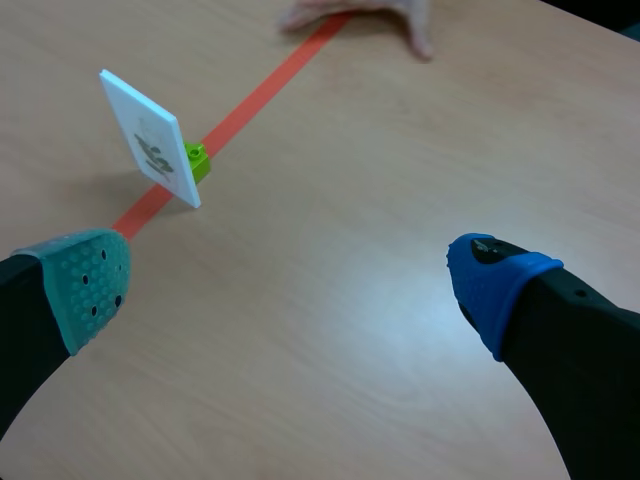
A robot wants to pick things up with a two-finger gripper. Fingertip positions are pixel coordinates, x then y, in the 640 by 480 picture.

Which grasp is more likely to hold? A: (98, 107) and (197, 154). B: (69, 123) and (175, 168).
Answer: A

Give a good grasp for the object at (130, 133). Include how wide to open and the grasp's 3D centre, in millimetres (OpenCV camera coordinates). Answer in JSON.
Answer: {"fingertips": [[104, 104], [192, 156]], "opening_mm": 82, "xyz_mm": [-126, -76, 274]}

